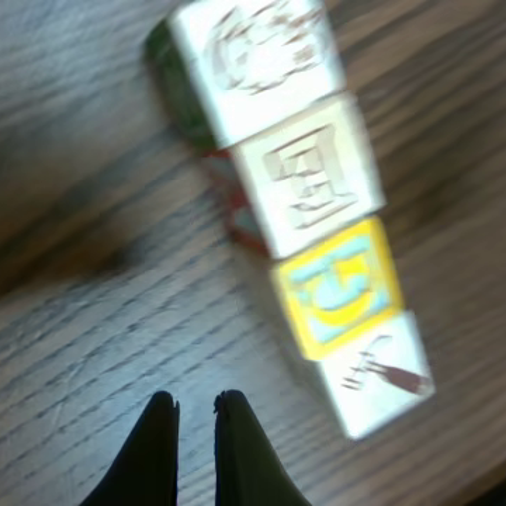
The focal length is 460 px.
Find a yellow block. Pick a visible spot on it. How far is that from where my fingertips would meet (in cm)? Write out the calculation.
Where the fingertips would meet: at (186, 416), depth: about 9.5 cm
Yellow block: at (338, 286), depth: about 11.5 cm
Ahead = object depth - fingertip depth = 11.5 - 9.5 = 2.0 cm
Right of the fingertips: about 3.8 cm
Down from the fingertips: about -2.6 cm
Distance = sqrt(ahead^2 + right^2 + down^2) = sqrt(2.0^2 + 3.8^2 + (-2.6)^2) = 5.0 cm
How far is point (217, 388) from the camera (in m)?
0.148
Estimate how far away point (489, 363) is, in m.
0.178
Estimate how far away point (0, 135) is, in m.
0.115
